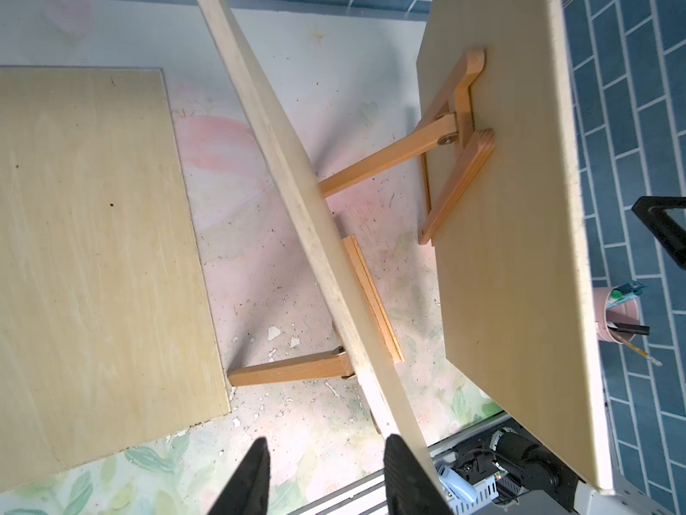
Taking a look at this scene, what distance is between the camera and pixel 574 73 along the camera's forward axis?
0.653 metres

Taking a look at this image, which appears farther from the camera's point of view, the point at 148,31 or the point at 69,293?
the point at 148,31

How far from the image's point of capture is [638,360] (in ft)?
2.004

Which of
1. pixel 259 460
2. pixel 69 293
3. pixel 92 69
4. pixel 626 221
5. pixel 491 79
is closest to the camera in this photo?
pixel 259 460

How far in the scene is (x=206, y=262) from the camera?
39.5cm

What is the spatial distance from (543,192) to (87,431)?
514mm

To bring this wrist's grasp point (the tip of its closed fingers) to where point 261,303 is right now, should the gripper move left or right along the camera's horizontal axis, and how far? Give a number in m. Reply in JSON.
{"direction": "left", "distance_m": 0.116}

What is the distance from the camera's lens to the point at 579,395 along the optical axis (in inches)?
6.95

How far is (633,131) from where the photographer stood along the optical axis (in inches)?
22.89

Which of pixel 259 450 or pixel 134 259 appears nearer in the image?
pixel 259 450

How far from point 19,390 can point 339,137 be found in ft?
1.722

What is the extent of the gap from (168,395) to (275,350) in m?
0.146

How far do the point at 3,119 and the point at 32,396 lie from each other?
1.008 feet

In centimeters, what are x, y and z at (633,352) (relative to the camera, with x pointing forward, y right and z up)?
(61.7, 59.7, -18.5)

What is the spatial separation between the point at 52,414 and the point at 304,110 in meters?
0.507

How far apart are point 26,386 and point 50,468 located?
0.095m

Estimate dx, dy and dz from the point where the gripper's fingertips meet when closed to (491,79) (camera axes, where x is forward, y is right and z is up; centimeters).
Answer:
(16.4, 12.7, 19.3)

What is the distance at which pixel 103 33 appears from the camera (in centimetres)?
37.9

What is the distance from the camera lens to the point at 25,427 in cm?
30.1

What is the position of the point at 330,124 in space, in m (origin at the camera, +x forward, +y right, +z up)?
(0.487, -0.022, 0.203)

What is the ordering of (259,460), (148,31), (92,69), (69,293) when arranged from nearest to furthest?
1. (259,460)
2. (69,293)
3. (92,69)
4. (148,31)

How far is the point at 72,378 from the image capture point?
12.66 inches

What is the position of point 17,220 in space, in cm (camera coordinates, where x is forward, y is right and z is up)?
(32.1, -38.3, 4.1)

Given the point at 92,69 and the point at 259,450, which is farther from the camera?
the point at 92,69

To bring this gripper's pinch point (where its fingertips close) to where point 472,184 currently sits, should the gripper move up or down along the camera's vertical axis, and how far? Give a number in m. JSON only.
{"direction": "up", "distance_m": 0.125}

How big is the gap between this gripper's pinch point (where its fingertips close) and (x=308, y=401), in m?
0.372

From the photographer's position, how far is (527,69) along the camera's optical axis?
0.679ft
